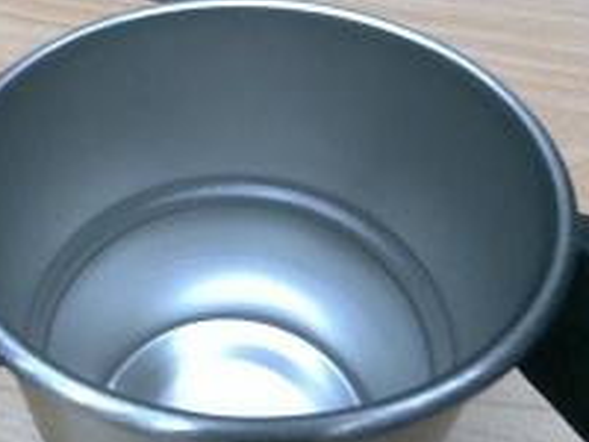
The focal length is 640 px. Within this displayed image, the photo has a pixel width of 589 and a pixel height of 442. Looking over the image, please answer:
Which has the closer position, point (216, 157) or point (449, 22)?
point (216, 157)

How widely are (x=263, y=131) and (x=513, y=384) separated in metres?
0.089

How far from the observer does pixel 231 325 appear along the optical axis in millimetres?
136

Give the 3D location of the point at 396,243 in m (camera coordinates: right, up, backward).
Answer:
(0.017, -0.004, -0.114)

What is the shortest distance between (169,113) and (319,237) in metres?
0.038

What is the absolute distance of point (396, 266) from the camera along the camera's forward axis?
0.115m

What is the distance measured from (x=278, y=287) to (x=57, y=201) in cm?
5.2

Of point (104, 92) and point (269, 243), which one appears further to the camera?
point (269, 243)

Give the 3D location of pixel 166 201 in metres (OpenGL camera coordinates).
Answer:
(-0.024, 0.004, -0.119)

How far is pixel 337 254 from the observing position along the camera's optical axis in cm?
12.5

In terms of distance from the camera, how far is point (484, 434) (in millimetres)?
150

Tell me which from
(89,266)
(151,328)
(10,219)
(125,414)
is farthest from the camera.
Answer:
(151,328)

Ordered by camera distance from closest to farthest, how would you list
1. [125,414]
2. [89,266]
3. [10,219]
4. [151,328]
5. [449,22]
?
[125,414]
[10,219]
[89,266]
[151,328]
[449,22]

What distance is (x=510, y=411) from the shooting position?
0.154m

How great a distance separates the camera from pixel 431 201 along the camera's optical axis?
0.342 feet

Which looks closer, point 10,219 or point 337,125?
point 10,219

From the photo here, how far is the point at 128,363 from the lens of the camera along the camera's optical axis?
126mm

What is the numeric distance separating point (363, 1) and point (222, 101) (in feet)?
0.640

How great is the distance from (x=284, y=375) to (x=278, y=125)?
5.0 centimetres

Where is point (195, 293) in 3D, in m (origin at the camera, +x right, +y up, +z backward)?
(-0.021, -0.015, -0.133)

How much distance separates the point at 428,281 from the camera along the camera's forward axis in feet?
0.353

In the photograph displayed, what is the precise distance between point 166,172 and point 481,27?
20.0 cm

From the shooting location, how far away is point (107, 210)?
0.360 ft
